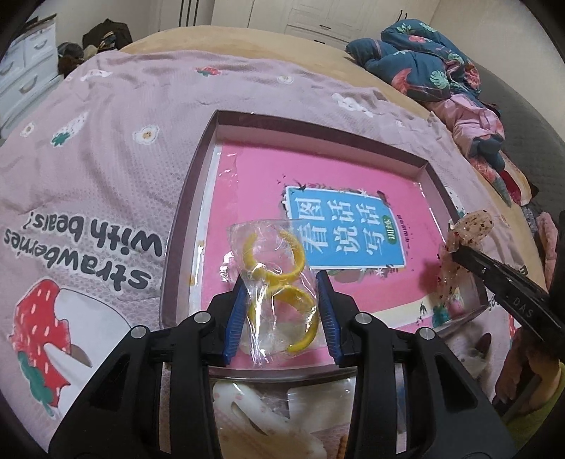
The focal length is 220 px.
Q1. From this vantage point, how far off is the shallow box at pixel [198, 176] (inches)? Digits only.
A1. 6.4

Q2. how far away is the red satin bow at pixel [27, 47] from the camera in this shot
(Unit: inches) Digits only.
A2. Not visible.

Q3. At which pixel can you see the translucent red-flecked hair bow, and how far away, in inches?
A3. [465, 230], 5.9 inches

